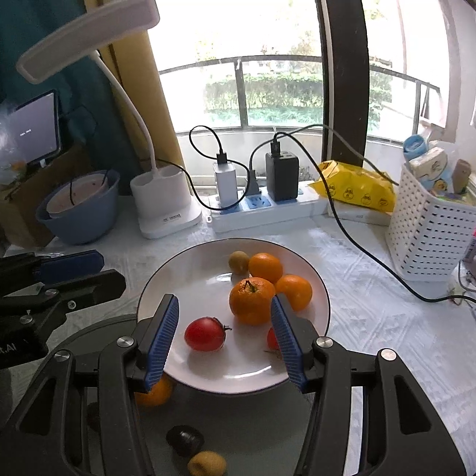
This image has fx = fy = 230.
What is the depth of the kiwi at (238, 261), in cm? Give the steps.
Physical size ≈ 2.7 cm
Edges: (237, 275), (239, 250)
Apparent size = √((239 − 237)² + (275 − 250)²) = 25 px
Distance = focal length × physical size / apparent size = 230 × 2.7 / 25 = 24.8 cm
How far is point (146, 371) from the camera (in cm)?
6.6
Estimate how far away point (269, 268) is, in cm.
22.3
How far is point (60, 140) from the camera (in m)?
0.362
